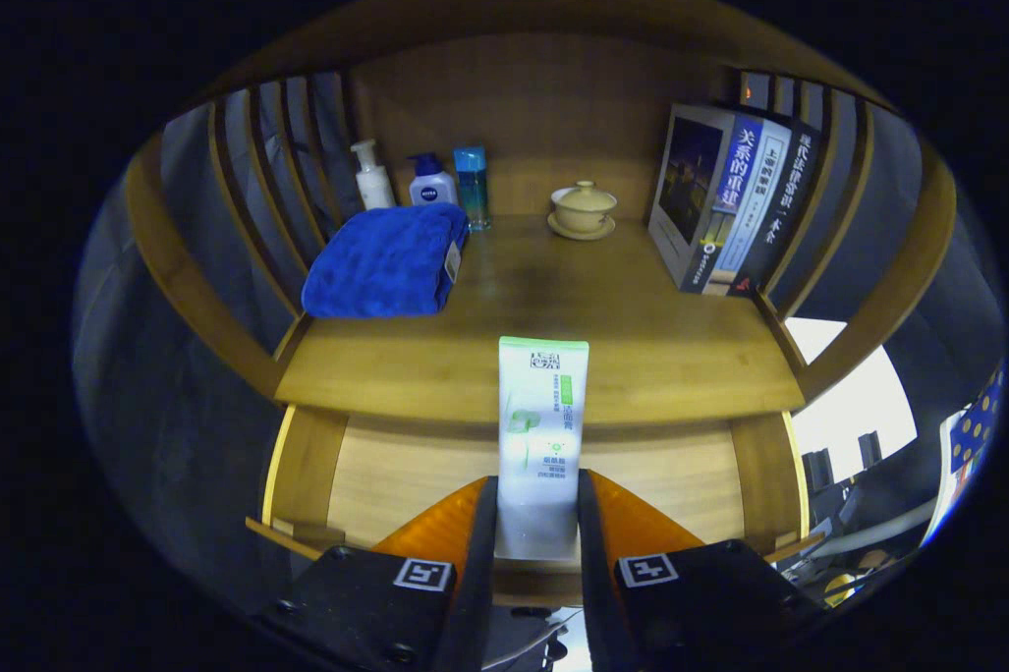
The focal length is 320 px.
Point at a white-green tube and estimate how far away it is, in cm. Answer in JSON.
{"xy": [543, 428], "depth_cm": 13.0}
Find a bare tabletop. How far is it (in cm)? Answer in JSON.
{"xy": [646, 310], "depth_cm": 34.2}
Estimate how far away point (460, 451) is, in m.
0.366
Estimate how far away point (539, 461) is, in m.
0.128
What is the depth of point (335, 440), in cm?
34.9
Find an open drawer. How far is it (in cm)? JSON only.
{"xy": [391, 477], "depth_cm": 34.0}
